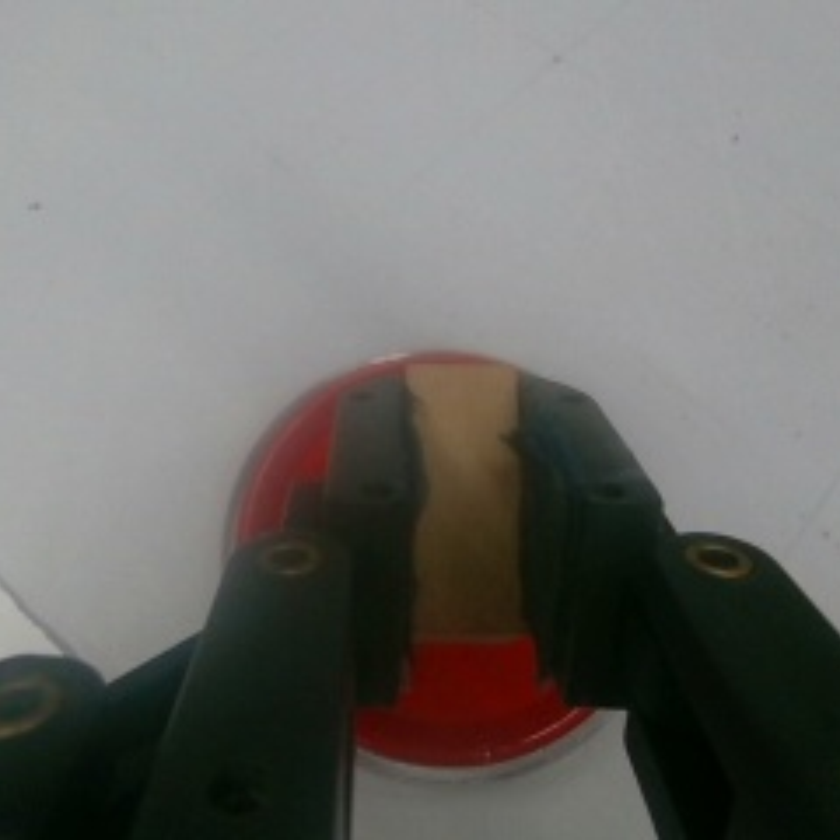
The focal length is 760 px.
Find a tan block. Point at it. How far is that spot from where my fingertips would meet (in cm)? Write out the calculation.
Where the fingertips would meet: at (457, 464), depth ~ 11.2 cm
Tan block: at (463, 498), depth ~ 9.7 cm
Forward = object depth - fingertip depth = 9.7 - 11.2 = -1.5 cm
Right of the fingertips ~ 0.0 cm
Down from the fingertips ~ 0.4 cm
Distance = sqrt(forward**2 + right**2 + down**2) = sqrt((-1.5)**2 + 0.0**2 + 0.4**2) = 1.6 cm
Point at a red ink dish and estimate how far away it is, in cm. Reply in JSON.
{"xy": [463, 708], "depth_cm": 12.7}
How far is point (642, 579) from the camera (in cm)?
7.4
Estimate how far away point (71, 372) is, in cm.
16.3
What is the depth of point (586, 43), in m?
0.21
